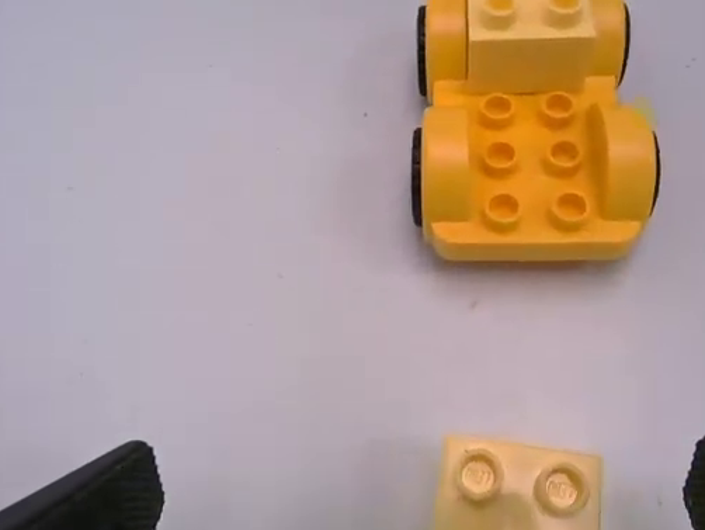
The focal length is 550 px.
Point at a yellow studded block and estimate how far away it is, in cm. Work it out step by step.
Pixel: (517, 508)
Endpoints: (434, 519), (598, 523)
Size in pixels = √((598 − 434)² + (523 − 519)²) = 164 px
True size ≈ 3.1 cm
Distance from the camera = focal length × true size ÷ size in pixels = 550 × 3.1 ÷ 164 = 10.4 cm
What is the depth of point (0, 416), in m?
0.141
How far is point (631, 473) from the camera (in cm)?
12.6
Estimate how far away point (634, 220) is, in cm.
13.2
